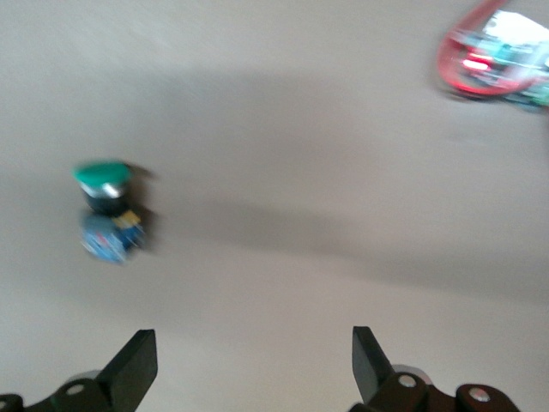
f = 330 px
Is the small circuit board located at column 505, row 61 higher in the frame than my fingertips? Yep
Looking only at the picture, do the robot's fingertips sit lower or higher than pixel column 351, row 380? Higher
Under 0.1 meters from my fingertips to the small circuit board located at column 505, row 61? Nope
